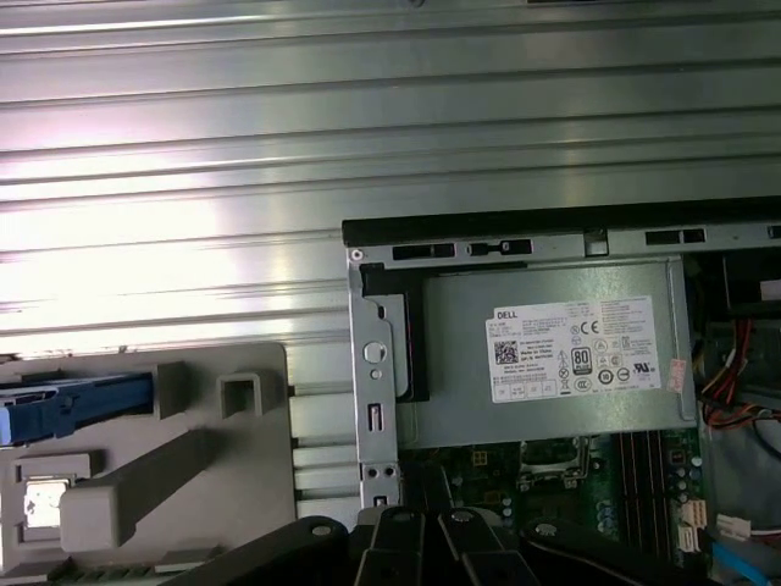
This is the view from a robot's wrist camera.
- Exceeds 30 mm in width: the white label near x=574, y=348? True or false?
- True.
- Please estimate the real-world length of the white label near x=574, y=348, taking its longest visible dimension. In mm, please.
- Roughly 78 mm.
